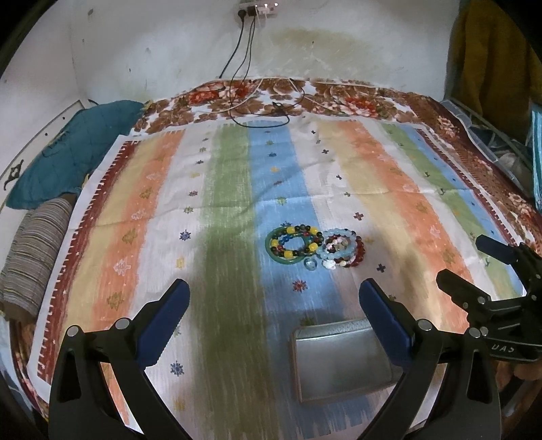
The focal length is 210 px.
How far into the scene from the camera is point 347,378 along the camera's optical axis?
208 millimetres

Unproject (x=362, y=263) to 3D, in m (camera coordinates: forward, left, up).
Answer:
(0.325, -0.148, -0.067)

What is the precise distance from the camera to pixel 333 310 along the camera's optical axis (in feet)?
0.916

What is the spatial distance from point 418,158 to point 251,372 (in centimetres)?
74.3

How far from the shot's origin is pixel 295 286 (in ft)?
1.000

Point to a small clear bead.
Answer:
[309, 263]

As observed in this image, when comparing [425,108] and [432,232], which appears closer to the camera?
[432,232]

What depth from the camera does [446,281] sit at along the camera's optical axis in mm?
115

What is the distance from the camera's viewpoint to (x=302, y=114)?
68.5 centimetres

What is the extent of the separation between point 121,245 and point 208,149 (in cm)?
34.7

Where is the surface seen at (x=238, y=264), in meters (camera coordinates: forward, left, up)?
(0.326, 0.058, -0.066)

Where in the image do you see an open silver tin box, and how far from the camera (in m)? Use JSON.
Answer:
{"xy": [340, 360], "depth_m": 0.225}

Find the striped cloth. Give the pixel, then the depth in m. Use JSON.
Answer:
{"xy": [390, 176], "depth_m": 0.476}

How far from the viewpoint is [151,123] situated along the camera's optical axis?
2.193 ft

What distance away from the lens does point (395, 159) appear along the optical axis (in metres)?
0.535

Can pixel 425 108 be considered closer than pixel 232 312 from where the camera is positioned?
No

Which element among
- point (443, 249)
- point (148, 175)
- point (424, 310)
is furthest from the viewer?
point (148, 175)

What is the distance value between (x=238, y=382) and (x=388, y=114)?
103.8cm

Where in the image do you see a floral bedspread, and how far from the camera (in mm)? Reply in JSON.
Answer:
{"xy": [339, 98], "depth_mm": 759}

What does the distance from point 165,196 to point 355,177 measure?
17.55 inches

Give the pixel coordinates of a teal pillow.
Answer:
(71, 149)

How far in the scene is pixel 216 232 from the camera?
0.368 meters

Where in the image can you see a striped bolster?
(34, 250)
